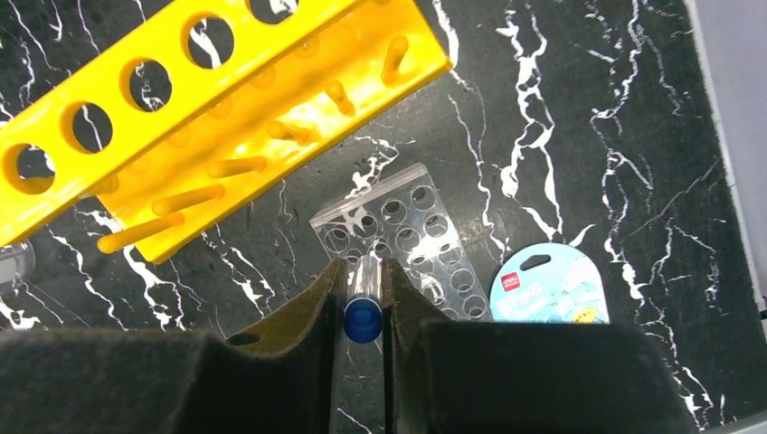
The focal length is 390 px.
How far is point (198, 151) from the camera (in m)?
0.240
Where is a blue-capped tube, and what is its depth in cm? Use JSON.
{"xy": [363, 318], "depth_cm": 13.8}
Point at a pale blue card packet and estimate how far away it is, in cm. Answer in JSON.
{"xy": [547, 285], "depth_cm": 27.3}
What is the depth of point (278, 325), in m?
0.082
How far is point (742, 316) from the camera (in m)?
0.286
